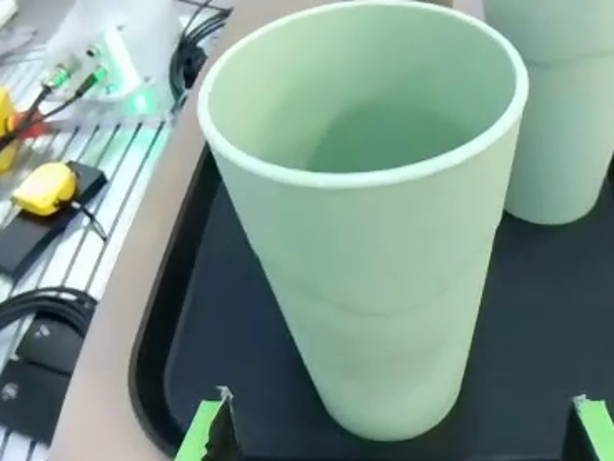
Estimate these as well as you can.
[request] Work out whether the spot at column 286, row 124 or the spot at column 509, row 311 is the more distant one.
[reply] the spot at column 509, row 311
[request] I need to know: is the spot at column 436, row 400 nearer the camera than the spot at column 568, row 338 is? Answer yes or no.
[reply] yes
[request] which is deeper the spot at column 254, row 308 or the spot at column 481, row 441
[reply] the spot at column 254, row 308
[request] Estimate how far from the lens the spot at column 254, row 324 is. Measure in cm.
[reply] 27.9 cm
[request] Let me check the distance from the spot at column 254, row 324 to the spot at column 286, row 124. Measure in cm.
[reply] 12.5 cm
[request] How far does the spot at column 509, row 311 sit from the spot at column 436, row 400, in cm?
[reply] 7.1 cm
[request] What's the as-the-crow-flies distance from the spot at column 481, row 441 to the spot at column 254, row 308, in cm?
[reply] 12.2 cm
